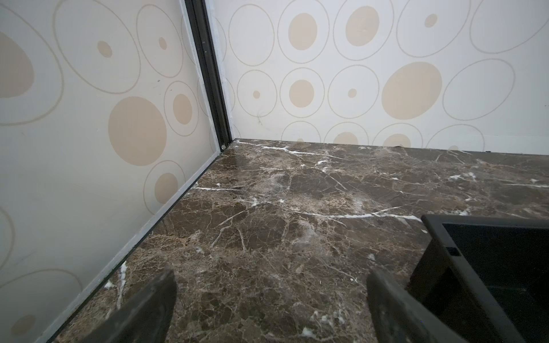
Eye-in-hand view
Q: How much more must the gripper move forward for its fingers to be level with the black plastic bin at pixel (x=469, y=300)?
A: 0.5 inches
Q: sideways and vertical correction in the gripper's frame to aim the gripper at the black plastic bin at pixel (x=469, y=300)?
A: 5.1 inches to the right, then 1.5 inches down
